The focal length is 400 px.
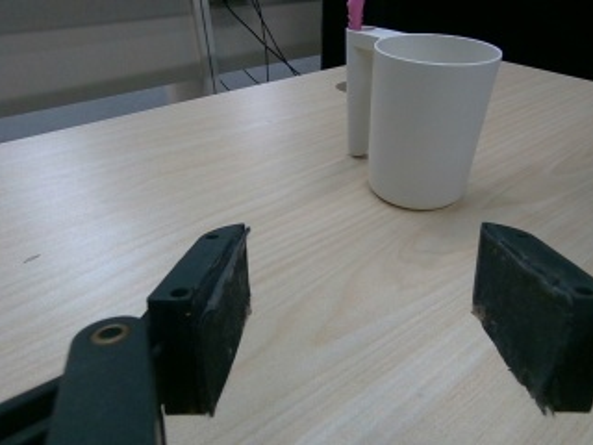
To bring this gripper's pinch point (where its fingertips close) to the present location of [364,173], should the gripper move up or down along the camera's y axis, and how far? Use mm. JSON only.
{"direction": "up", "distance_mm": 46}

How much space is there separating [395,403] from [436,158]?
0.147 metres

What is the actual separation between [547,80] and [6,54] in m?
1.548

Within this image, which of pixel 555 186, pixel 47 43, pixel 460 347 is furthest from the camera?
pixel 47 43

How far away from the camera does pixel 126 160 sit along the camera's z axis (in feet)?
1.143

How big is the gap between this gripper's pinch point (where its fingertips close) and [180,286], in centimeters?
5.6

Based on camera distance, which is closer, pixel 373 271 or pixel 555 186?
pixel 373 271

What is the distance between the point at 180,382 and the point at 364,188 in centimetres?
24.0

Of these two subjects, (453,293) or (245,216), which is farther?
(245,216)

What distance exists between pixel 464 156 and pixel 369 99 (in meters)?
0.090

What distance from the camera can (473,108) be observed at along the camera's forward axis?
22.6 cm

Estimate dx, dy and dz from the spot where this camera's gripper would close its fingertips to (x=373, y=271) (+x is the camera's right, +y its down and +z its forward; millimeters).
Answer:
(24, 20, 111)

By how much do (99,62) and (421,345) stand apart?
1.636m

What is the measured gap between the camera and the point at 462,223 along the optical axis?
254mm

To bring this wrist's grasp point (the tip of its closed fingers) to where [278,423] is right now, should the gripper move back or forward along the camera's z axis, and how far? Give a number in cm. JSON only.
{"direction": "forward", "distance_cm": 4.5}

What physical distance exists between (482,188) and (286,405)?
0.214 m

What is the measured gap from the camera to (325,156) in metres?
0.339

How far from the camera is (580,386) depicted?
66 millimetres

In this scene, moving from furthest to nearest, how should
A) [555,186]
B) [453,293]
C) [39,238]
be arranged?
[555,186] → [39,238] → [453,293]

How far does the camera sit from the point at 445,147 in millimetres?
238

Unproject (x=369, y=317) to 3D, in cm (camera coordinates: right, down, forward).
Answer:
(3.7, 4.7, 19.7)

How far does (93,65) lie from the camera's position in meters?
1.487

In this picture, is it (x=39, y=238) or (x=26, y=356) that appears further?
(x=39, y=238)

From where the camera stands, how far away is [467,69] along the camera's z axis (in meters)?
0.208

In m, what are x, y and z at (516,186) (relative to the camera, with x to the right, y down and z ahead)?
(0.165, -0.027, 0.289)

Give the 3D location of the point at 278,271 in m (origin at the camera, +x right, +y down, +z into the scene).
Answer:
(-0.009, 0.028, 0.228)

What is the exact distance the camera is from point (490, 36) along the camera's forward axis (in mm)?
1156
